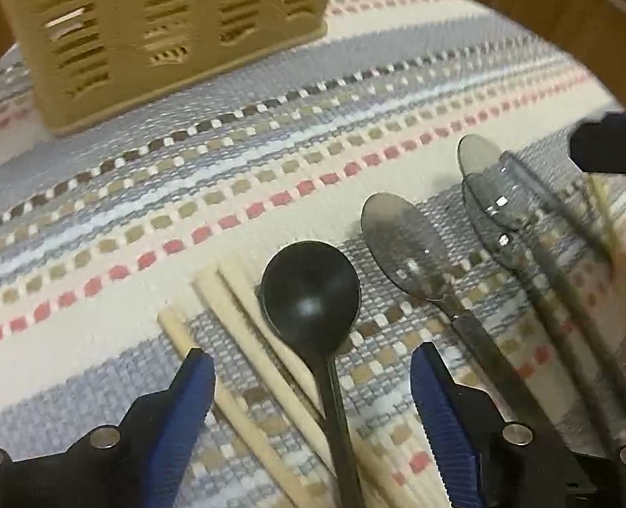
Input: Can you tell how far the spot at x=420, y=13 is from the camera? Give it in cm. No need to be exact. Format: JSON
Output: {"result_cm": 30}
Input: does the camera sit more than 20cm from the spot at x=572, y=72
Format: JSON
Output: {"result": true}
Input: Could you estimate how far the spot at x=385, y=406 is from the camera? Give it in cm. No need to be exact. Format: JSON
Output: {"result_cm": 16}
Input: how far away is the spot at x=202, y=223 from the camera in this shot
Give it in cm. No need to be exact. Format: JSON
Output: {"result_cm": 18}
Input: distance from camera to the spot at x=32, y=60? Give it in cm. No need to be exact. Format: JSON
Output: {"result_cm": 16}
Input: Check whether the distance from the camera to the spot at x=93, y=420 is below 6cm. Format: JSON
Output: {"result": false}
